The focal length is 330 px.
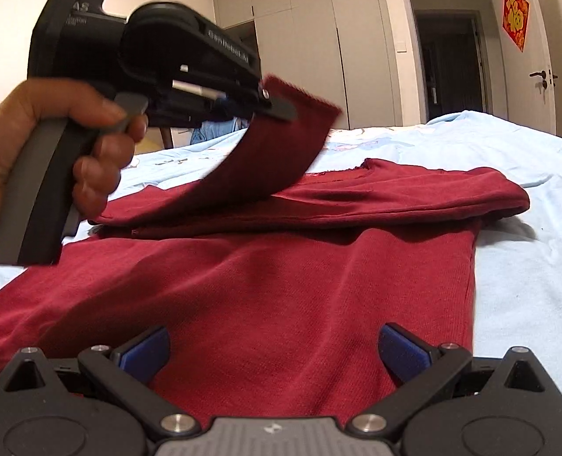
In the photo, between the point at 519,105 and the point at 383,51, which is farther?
the point at 383,51

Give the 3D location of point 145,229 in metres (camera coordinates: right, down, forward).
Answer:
(-0.134, 0.001, 0.306)

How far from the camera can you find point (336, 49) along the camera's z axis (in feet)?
8.374

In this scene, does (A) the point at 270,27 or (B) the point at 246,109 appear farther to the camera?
(A) the point at 270,27

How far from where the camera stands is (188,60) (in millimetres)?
160

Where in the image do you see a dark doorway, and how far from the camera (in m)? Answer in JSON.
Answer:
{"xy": [451, 65], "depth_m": 3.349}

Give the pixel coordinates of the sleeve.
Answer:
(262, 166)

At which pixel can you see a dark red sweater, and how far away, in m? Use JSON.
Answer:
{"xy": [271, 297], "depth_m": 0.169}

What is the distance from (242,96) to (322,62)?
2851 mm

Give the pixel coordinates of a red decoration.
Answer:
(516, 16)

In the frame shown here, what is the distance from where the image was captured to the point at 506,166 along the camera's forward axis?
0.391 meters

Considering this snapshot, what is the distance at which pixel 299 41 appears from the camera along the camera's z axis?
2.653m

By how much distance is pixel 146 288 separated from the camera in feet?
0.592

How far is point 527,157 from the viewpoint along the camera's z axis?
16.62 inches

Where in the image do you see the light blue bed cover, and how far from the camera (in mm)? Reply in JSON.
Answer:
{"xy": [556, 275], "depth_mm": 141}

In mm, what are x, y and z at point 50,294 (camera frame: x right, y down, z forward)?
(-174, 48, 199)

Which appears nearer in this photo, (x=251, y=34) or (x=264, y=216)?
(x=264, y=216)

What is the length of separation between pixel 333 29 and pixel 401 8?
649 millimetres

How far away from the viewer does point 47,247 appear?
0.141 meters

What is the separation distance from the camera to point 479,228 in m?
0.209

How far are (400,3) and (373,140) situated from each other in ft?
7.376

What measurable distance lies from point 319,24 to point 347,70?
518 mm
